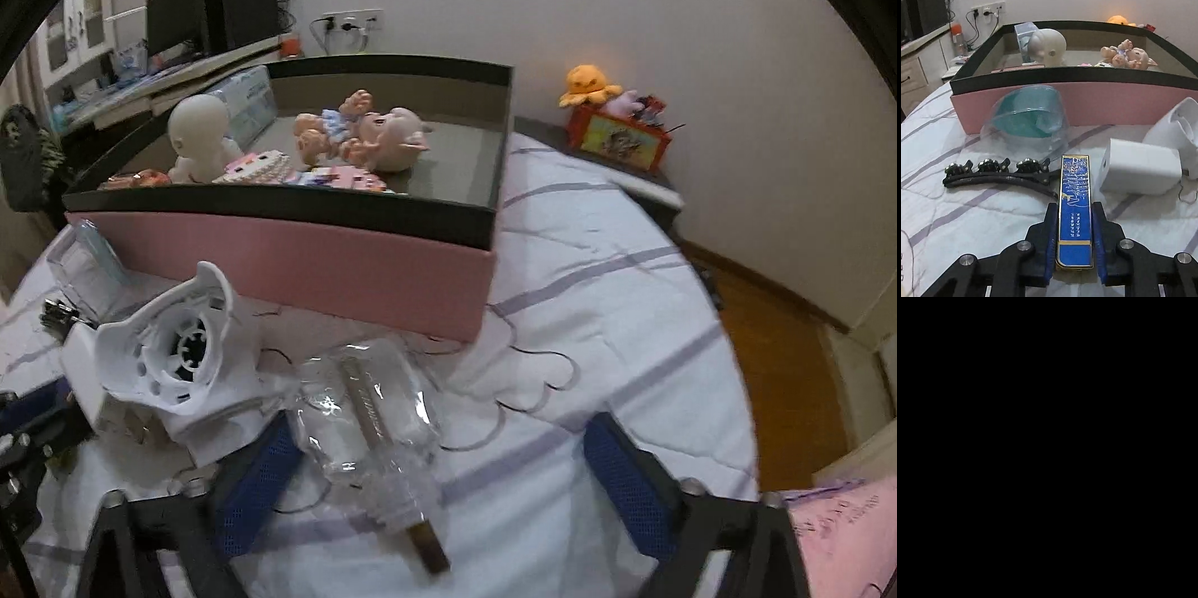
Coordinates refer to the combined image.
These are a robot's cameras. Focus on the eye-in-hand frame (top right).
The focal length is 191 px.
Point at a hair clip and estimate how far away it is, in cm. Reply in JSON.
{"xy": [996, 173], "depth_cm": 12.6}
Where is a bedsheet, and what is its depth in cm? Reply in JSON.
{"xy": [937, 222], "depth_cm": 10.3}
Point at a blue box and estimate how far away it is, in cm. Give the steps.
Location: (1076, 203)
Opposite edges: (1058, 212), (1091, 212)
Size in pixels = 1091 - 1058 = 33 px
Actual size ≈ 1.9 cm
Distance = focal length * actual size / size in pixels = 191 * 1.9 / 33 = 11.0 cm
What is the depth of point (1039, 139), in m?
0.128
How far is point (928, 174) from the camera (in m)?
0.127
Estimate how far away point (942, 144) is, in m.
0.149
